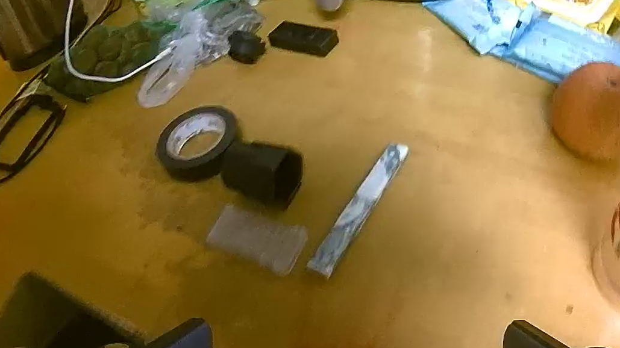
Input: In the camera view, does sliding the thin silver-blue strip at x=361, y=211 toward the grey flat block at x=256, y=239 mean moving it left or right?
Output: Left
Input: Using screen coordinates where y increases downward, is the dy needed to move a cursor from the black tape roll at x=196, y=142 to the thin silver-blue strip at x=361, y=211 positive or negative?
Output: Positive
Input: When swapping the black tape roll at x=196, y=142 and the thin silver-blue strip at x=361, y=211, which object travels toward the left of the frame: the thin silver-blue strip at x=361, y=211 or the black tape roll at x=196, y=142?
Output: The thin silver-blue strip
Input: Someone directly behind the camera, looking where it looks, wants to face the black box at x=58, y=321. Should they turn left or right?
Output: Left
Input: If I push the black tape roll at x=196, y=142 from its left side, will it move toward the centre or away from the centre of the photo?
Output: Toward the centre
